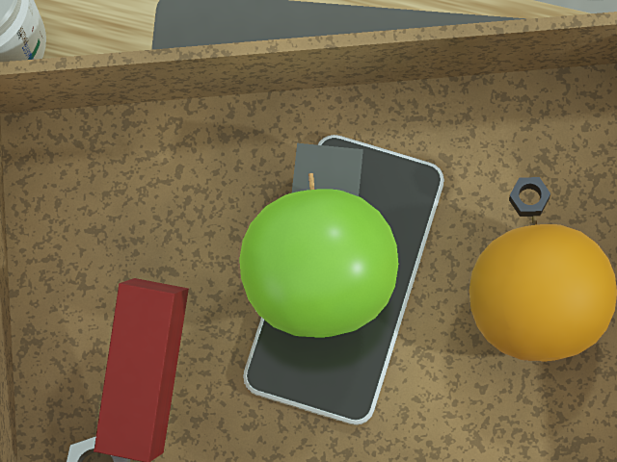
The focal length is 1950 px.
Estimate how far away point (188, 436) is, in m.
1.080
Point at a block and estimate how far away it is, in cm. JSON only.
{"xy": [141, 370], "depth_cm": 102.6}
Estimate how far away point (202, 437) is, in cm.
108.0
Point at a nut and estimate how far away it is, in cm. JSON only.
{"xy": [533, 186], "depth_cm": 106.3}
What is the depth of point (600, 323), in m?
1.033
